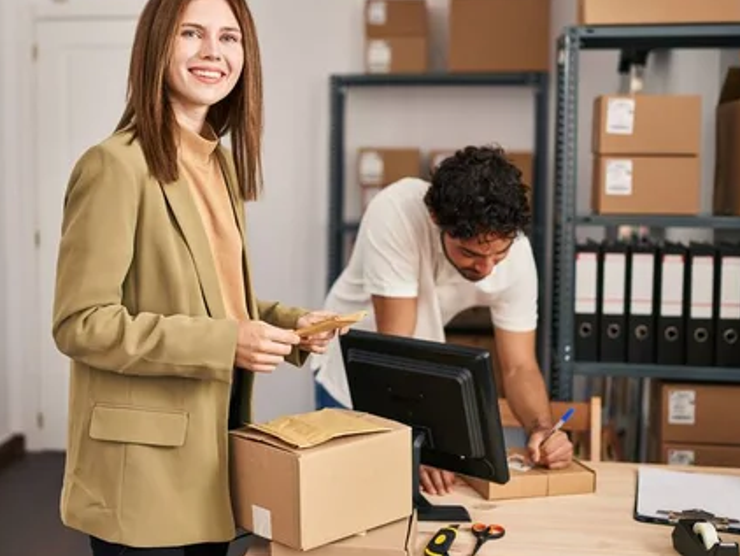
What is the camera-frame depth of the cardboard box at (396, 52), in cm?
380.1
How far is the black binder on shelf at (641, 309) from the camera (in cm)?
259.2
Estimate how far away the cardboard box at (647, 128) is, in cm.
251.0
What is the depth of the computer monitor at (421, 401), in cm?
160.7
